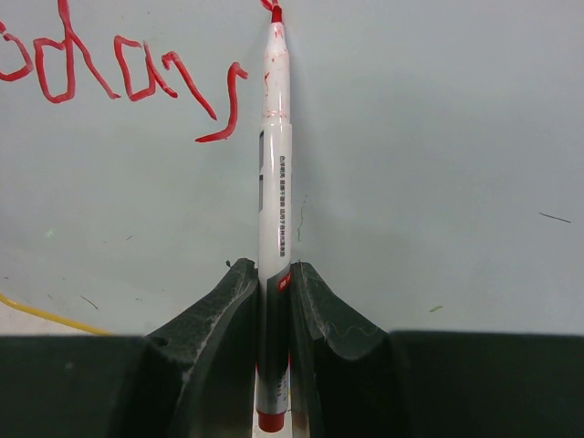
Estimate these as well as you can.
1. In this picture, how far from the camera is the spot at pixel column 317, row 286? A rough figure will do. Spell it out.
one hundred ten millimetres
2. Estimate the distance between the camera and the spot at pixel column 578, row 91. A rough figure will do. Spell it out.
one hundred eighteen millimetres
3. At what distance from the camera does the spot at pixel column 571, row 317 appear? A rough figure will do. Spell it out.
one hundred seventy-two millimetres
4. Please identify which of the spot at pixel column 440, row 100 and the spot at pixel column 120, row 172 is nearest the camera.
the spot at pixel column 440, row 100
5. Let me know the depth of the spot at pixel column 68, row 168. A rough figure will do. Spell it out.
one hundred seventy-four millimetres
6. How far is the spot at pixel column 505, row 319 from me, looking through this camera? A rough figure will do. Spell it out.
one hundred eighty-one millimetres
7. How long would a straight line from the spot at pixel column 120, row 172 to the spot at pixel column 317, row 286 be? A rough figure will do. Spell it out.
one hundred eight millimetres
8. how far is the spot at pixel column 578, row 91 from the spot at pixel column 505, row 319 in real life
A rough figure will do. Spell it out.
one hundred five millimetres
